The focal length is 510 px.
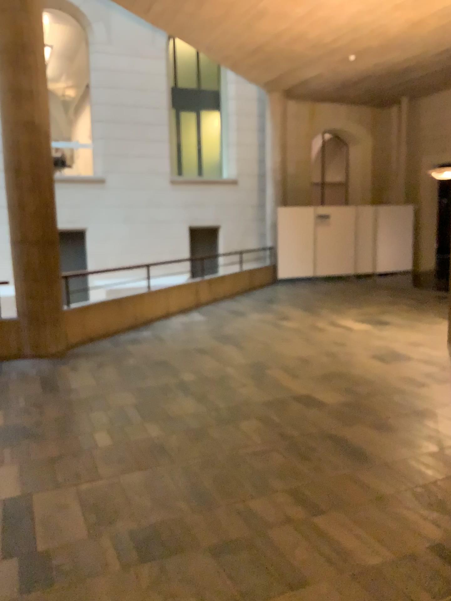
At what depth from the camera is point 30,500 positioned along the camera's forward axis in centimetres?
291

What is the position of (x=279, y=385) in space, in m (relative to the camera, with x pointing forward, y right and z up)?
(4.77, 0.50, -0.81)

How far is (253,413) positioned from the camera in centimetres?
413

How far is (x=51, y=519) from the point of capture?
8.92 feet

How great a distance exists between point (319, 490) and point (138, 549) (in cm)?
108

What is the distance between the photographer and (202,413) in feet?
13.6

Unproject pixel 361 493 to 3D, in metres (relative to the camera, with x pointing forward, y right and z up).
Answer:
(2.88, 0.77, -1.10)

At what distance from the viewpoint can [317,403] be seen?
169 inches

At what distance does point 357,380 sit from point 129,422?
2178 millimetres

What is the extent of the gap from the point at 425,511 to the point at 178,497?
1.34 metres

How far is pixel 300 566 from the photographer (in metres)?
2.30

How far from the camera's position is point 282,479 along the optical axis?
10.1 ft

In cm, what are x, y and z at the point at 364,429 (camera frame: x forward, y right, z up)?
(376, 102, -97)

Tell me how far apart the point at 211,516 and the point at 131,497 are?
0.51 m

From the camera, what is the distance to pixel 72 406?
14.3 feet

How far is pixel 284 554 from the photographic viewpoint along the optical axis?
7.81 feet
